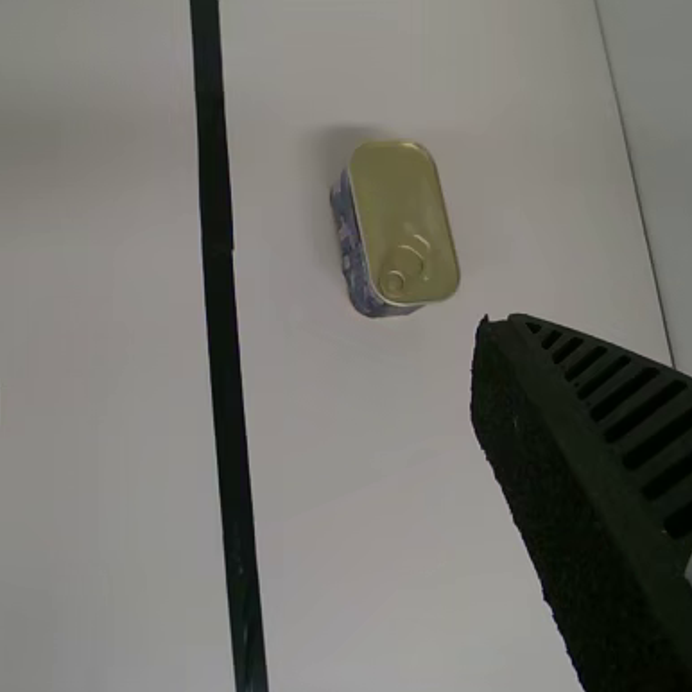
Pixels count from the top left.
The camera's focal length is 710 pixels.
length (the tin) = 105 mm
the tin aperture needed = 66 mm
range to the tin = 408 mm
